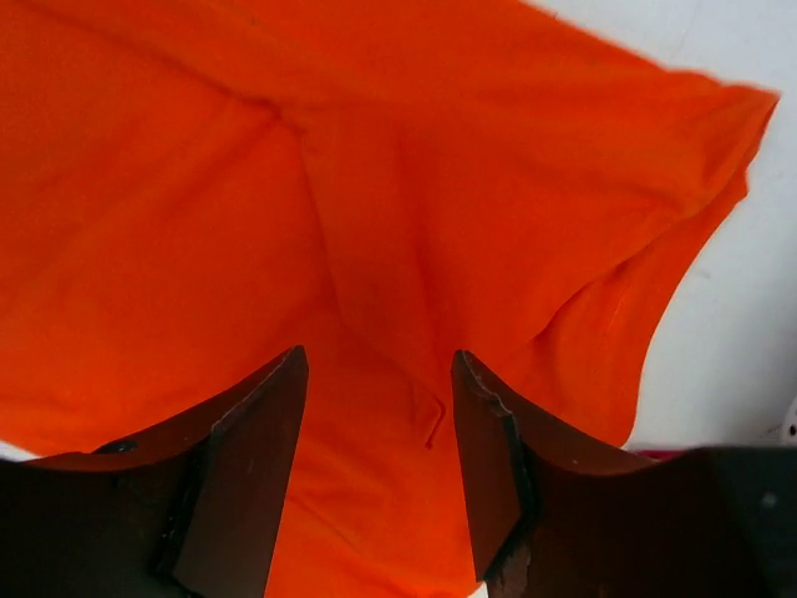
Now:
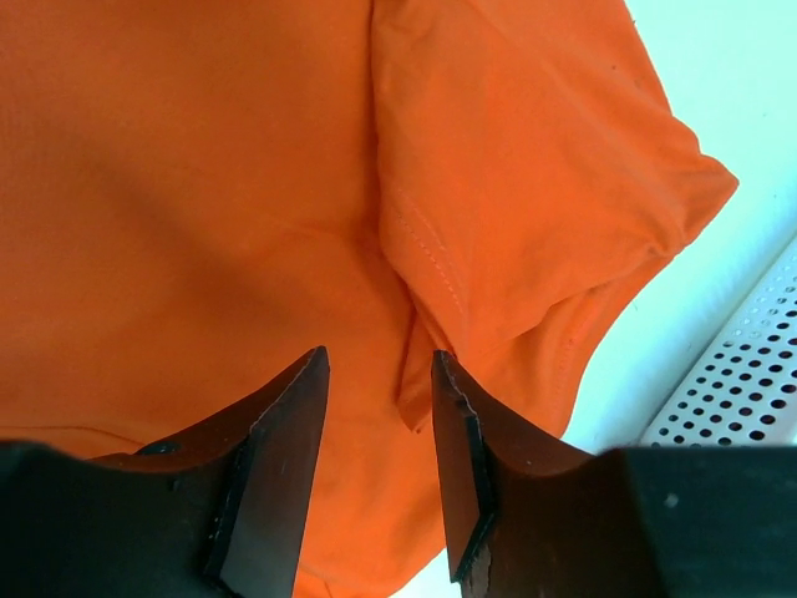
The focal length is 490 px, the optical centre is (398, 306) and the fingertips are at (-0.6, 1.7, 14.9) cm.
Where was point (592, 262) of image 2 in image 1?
[586, 253]
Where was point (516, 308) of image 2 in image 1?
[511, 320]
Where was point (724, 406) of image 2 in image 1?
out of view
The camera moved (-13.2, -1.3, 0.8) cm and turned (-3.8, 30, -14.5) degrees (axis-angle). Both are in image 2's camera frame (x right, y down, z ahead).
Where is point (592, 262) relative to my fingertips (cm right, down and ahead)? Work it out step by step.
Match in image 1: (586, 253)
Lens distortion: small
With the camera's turn undone = (586, 253) rotated by (3.8, -30, 14.5) degrees = (334, 238)
Shift in x = 334 − 592 = -258 px
Pixels from centre = 334 − 398 = -64 px
Depth = (focal length × move right − pixels from centre × move ahead) / shift = (490 × (-13.2) − (-64) × 0.8) / (-258) = (-6468 − (-51.2)) / (-258) = -6416.8 / (-258) = 24.9 cm
Right of the camera = (x − centre x) × depth / focal length = (592 − 398) × 24.9 / 490 = 9.9 cm
Down from the camera = (y − centre y) × depth / focal length = (262 − 306) × 24.9 / 490 = -2.2 cm
Offset = (right, down, depth) − fingertips = (9.9, -2.2, 24.9) − (-0.6, 1.7, 14.9) = (10.5, -3.9, 10.0) cm
Is that point where the fingertips would close? no
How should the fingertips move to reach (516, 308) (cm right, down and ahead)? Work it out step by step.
Match in image 1: (511, 320)
Lens distortion: small
With the camera's turn undone = (511, 320) rotated by (3.8, -30, 14.5) degrees = (248, 282)
Shift in x = 248 − 516 = -268 px
Pixels from centre = 248 − 398 = -150 px
Depth = (focal length × move right − pixels from centre × move ahead) / shift = (490 × (-13.2) − (-150) × 0.8) / (-268) = (-6468 − (-120)) / (-268) = -6348 / (-268) = 23.7 cm
Right of the camera = (x − centre x) × depth / focal length = (516 − 398) × 23.7 / 490 = 5.7 cm
Down from the camera = (y − centre y) × depth / focal length = (308 − 306) × 23.7 / 490 = 0.1 cm
Offset = (right, down, depth) − fingertips = (5.7, 0.1, 23.7) − (-0.6, 1.7, 14.9) = (6.3, -1.6, 8.8) cm
Is that point where the fingertips would close? no
